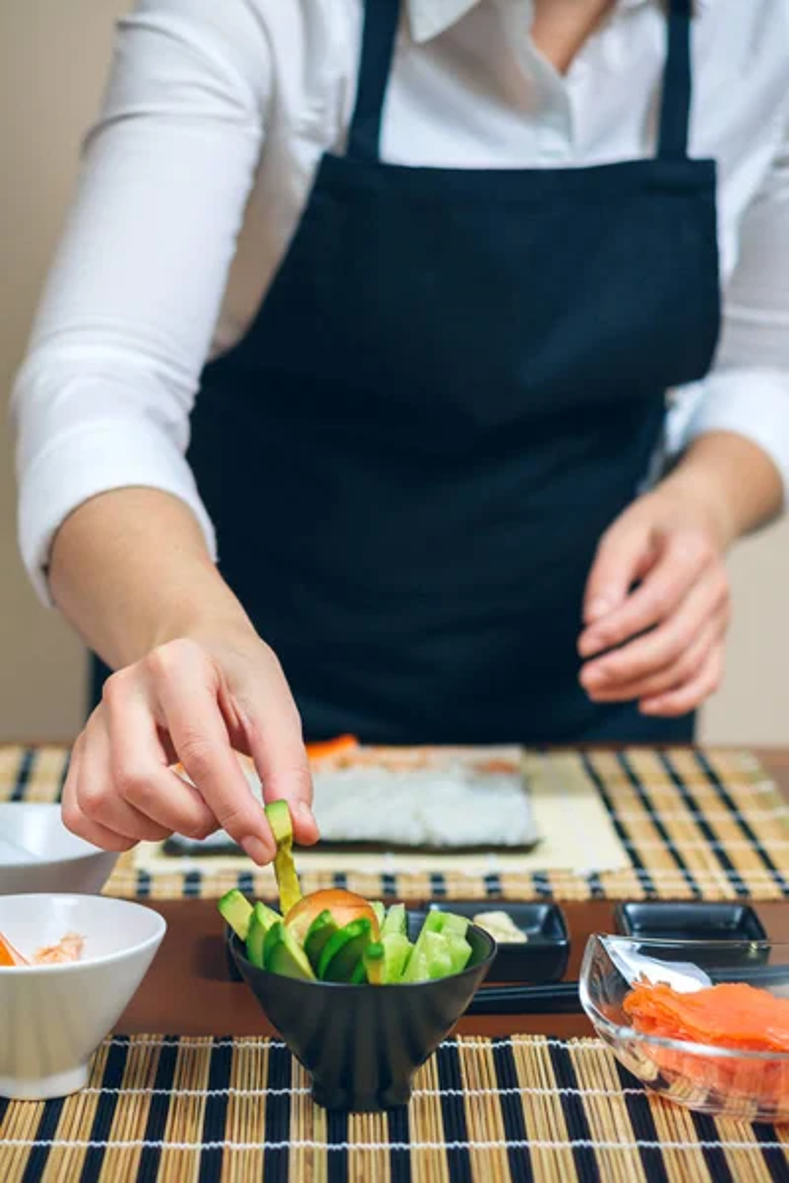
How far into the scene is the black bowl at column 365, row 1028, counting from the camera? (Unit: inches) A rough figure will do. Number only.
37

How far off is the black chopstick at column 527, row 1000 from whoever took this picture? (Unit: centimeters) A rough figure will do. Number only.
106

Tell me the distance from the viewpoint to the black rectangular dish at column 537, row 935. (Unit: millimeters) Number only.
1133

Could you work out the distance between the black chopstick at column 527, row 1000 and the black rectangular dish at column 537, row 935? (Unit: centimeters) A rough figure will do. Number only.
7

